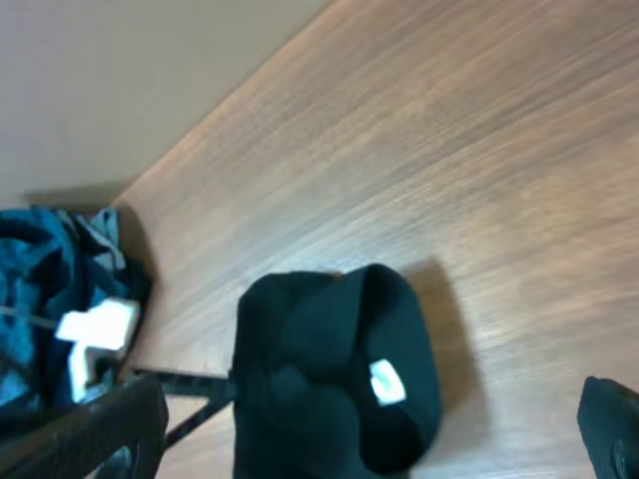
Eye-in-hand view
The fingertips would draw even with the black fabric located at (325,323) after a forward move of 22.9 centimetres.
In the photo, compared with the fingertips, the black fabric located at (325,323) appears higher.
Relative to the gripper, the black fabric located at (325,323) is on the left.
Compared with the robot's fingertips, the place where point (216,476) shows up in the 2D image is lower.
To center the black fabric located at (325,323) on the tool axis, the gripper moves 4.9 centimetres left and 14.5 centimetres down.
